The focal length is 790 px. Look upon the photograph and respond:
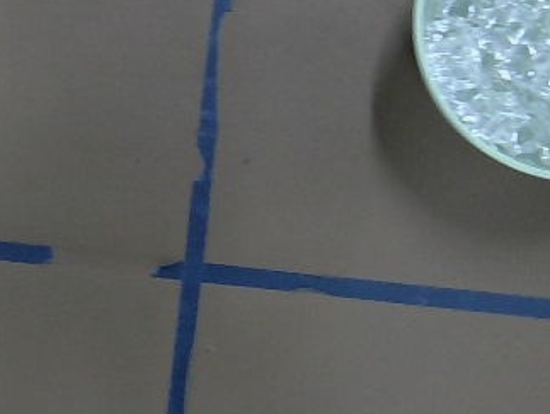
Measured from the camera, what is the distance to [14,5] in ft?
1.289

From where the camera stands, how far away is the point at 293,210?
39.5 centimetres

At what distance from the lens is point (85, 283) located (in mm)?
393

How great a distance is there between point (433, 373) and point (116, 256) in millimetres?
164

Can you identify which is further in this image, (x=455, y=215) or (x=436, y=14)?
(x=455, y=215)

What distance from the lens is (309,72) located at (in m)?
0.396

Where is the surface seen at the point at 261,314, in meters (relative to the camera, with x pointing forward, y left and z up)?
(0.395, 0.007, -0.053)

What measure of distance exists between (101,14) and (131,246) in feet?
0.395

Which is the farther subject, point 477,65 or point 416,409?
point 416,409

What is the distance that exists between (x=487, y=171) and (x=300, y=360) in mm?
130

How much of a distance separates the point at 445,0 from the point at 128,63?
6.14 inches

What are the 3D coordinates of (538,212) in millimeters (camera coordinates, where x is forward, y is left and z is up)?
(397, -126, -2)

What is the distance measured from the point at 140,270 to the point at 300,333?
0.085 meters

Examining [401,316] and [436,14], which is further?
[401,316]

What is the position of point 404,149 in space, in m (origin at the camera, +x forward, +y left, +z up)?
(0.396, -0.063, 0.029)

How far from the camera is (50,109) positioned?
393 millimetres

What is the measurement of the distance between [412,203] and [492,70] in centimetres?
7.5

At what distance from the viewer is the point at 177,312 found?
394 millimetres

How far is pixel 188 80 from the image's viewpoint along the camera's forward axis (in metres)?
0.394

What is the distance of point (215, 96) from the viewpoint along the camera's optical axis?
395 mm

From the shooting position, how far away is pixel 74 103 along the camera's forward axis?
39.3cm
